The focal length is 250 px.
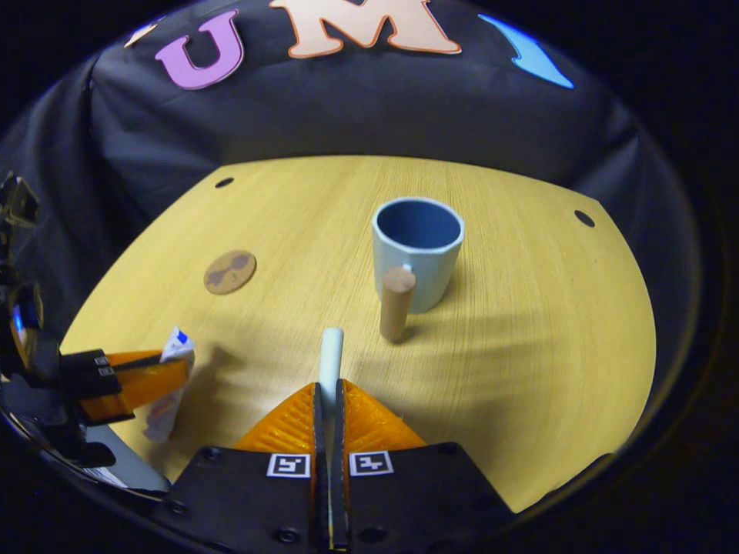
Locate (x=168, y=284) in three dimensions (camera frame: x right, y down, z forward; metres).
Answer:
(-0.305, 0.011, 0.286)

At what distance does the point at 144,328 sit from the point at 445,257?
387mm

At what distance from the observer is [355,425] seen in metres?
0.093

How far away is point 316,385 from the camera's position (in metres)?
0.128

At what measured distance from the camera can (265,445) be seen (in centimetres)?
7.0

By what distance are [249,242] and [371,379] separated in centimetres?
27.6

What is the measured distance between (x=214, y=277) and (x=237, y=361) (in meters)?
0.146

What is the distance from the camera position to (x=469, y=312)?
0.235 meters

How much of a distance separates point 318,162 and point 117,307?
55.4 cm

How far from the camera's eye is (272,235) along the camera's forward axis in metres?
0.339

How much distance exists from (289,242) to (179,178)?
590mm

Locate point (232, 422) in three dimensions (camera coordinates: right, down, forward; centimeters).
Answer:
(-11.8, 15.3, 16.2)

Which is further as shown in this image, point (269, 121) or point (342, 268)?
point (269, 121)

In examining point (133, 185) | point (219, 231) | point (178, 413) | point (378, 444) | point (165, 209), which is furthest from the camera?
point (165, 209)

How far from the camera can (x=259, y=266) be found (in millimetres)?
296

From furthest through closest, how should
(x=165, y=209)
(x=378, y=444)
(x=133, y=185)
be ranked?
(x=165, y=209) > (x=133, y=185) > (x=378, y=444)

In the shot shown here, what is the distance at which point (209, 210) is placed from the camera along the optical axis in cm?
42.2

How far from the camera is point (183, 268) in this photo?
305 mm

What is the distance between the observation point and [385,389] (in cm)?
18.8

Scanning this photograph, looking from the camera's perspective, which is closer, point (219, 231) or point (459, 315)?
point (459, 315)

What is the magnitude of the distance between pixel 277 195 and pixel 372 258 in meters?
0.267

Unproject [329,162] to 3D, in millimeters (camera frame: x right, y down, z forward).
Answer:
(-81, -298, 506)
